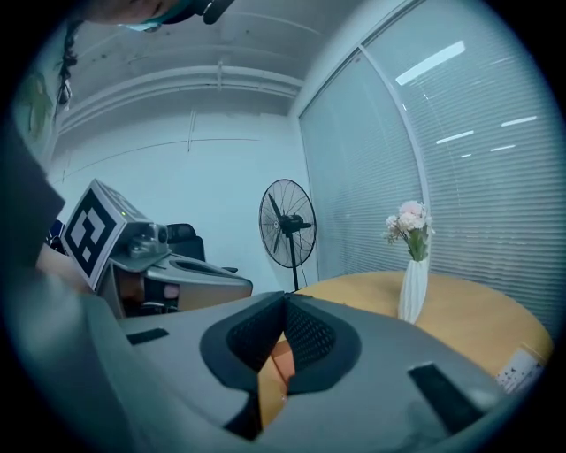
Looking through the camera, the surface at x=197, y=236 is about four feet away.
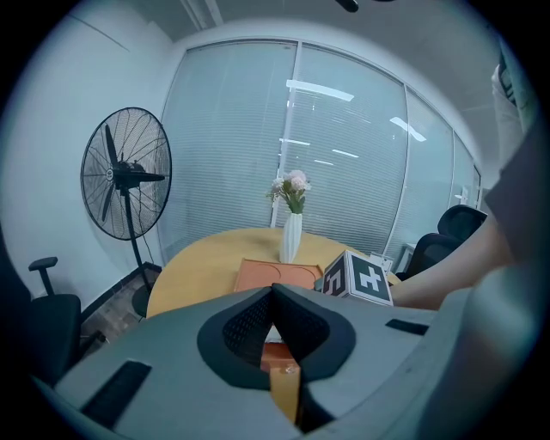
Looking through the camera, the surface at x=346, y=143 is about three feet away.
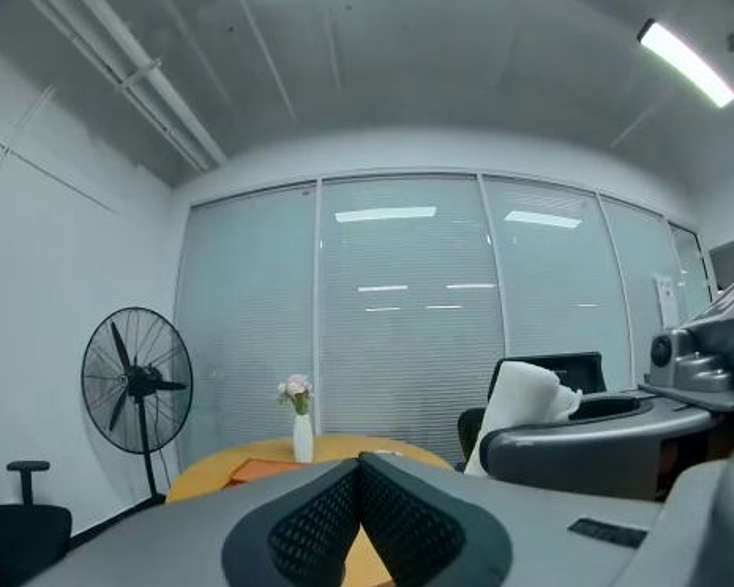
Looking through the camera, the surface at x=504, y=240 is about five feet away.
